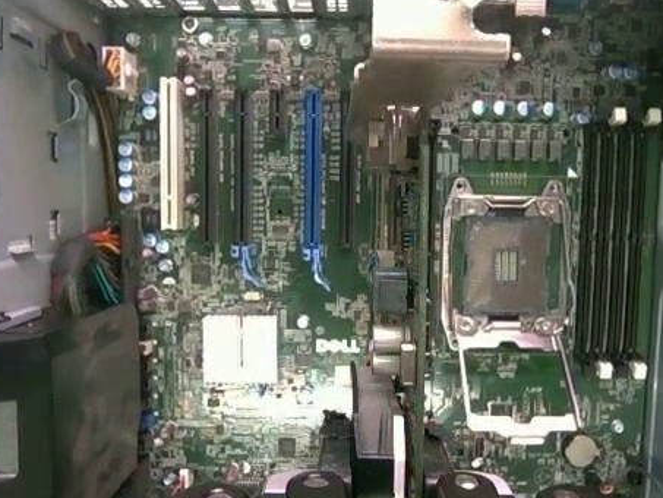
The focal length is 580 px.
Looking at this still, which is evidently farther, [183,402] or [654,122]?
[183,402]

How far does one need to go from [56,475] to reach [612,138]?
33.5cm

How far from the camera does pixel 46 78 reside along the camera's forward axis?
28.0 cm

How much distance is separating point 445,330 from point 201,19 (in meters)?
0.232

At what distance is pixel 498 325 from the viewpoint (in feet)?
1.111

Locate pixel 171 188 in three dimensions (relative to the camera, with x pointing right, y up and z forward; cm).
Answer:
(-9.1, 3.5, 33.3)

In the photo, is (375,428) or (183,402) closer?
(375,428)

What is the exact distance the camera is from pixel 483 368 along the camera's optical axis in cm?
34.6

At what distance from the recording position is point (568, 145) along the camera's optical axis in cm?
33.7

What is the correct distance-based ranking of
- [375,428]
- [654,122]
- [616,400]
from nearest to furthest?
[375,428] → [654,122] → [616,400]

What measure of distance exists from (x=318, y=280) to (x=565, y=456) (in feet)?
0.613

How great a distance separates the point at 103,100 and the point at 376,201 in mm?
164

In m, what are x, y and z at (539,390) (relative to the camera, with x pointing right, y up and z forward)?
(0.128, -0.087, 0.347)

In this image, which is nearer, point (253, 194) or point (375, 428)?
point (375, 428)

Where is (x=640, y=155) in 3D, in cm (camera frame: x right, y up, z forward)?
(18.2, 5.5, 33.2)

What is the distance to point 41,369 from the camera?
23.2cm

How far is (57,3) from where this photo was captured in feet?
0.947

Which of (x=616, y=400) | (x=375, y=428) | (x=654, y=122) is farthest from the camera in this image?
(x=616, y=400)

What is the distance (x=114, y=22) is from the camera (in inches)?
13.34

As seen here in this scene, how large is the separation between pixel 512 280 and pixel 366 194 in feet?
0.333

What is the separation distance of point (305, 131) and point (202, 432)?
193 mm

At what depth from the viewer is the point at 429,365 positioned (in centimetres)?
34.4

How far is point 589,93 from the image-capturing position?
0.334 metres
